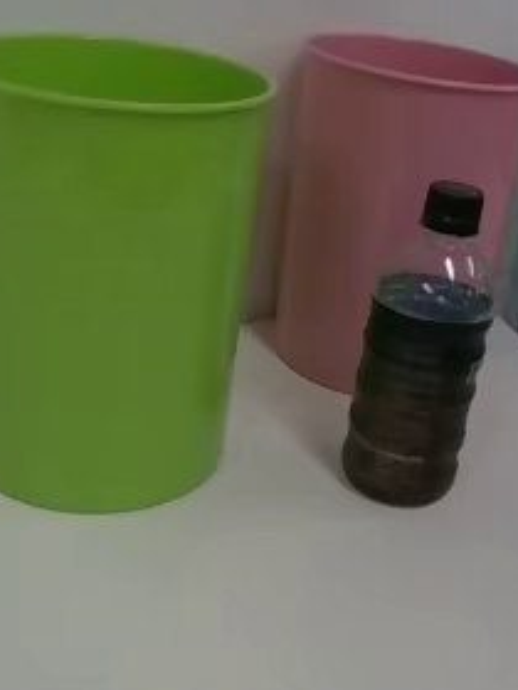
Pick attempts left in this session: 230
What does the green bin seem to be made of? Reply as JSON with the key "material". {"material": "plastic"}
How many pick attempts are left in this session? 230 pick attempts
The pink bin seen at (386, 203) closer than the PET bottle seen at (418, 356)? No
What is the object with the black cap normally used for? It is normally used for holding and carrying a drink or other liquid.
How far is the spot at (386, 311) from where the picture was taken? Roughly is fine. 0.48 meters
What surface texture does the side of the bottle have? Horizontal ridges
